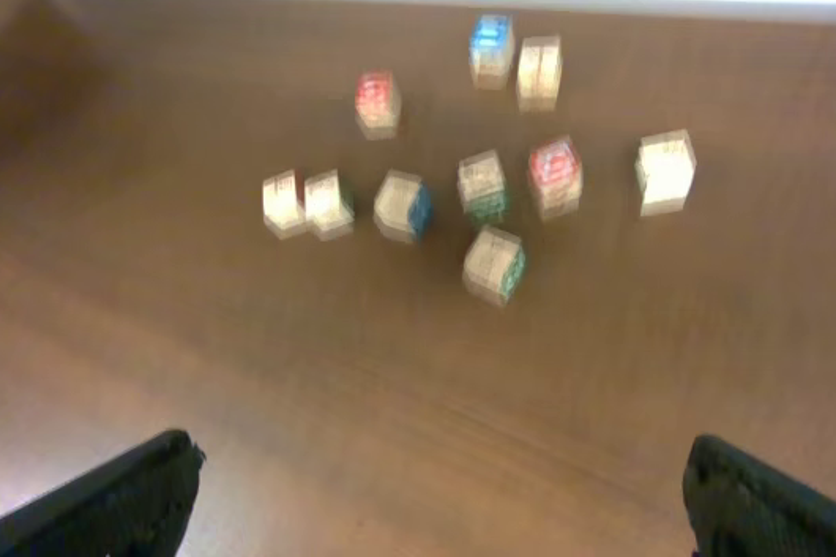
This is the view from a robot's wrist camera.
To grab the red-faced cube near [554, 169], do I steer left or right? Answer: right
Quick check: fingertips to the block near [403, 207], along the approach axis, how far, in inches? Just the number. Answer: 12.0
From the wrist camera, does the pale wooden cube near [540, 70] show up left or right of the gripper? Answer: right
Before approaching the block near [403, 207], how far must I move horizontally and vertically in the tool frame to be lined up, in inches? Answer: 1.2 left; 1.9 down
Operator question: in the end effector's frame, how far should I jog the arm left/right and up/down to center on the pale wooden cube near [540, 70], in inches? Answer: 3.1 right; 1.9 up
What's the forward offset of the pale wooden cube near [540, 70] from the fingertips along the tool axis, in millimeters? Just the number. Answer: 374
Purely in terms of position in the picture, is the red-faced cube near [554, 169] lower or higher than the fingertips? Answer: higher
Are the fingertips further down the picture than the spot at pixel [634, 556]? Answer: no
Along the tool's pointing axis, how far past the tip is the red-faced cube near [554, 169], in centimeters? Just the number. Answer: 29.5
